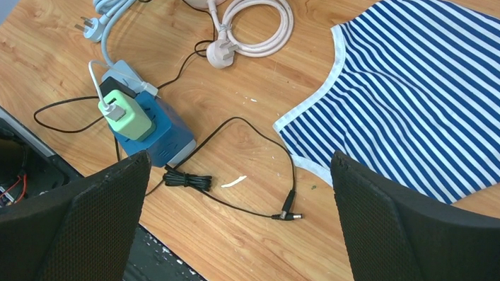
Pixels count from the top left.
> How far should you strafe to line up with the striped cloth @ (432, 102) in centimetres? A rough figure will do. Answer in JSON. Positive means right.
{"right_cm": 20}
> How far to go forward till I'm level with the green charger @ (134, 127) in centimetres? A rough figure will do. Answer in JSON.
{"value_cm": 10}
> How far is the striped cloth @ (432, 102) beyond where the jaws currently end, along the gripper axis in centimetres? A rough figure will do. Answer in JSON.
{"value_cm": 14}
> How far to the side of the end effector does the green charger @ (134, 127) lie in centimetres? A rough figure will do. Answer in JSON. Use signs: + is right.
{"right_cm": -11}
